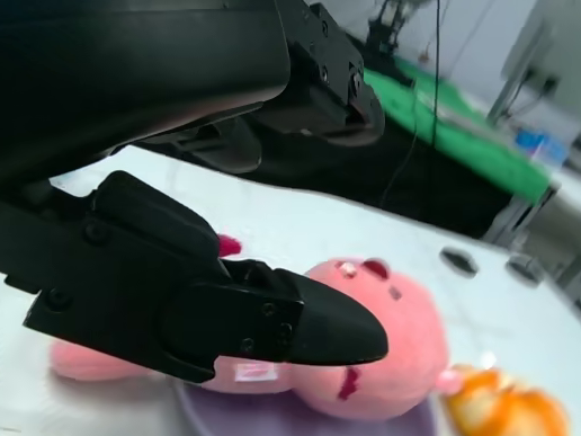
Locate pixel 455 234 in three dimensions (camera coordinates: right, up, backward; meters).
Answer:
(0.374, -0.038, -1.006)

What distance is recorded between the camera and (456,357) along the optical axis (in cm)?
45.3

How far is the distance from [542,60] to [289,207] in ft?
3.958

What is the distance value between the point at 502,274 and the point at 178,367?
2.239 ft

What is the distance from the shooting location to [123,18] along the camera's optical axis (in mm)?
62

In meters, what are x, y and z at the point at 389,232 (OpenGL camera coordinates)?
(0.139, -0.021, -0.629)

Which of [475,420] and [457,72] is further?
[457,72]

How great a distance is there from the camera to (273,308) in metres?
0.103

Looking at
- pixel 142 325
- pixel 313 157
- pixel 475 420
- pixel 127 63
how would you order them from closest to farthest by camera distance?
1. pixel 127 63
2. pixel 142 325
3. pixel 475 420
4. pixel 313 157

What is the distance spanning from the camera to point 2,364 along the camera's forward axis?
0.261m

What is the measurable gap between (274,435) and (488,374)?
22.8 centimetres

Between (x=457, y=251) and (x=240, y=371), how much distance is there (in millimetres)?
510

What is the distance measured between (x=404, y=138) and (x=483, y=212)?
273 millimetres

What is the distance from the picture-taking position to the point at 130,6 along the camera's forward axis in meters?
0.063

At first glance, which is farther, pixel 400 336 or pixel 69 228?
pixel 400 336

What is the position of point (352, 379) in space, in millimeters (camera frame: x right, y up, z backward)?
(35, -91, -254)

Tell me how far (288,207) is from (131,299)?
48.3 cm

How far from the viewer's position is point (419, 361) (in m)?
0.273

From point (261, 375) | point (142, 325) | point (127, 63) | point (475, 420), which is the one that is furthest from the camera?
point (475, 420)

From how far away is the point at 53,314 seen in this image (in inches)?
3.24

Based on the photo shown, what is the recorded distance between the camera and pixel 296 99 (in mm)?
121

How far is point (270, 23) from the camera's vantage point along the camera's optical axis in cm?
8.3

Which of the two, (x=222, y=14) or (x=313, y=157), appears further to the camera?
(x=313, y=157)
